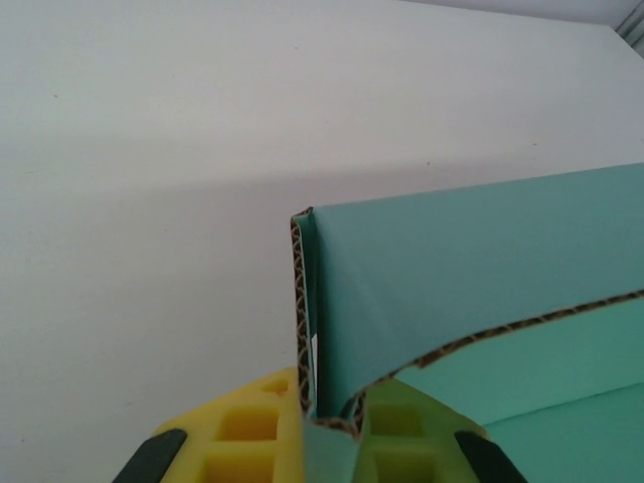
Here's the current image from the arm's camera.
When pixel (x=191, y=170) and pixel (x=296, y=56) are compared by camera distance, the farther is pixel (x=296, y=56).
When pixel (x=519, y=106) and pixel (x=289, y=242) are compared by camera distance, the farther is pixel (x=519, y=106).
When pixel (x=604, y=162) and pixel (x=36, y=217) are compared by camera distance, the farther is pixel (x=604, y=162).
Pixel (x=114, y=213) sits 223 mm from the camera.
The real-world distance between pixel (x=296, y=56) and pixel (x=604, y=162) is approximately 316 mm.
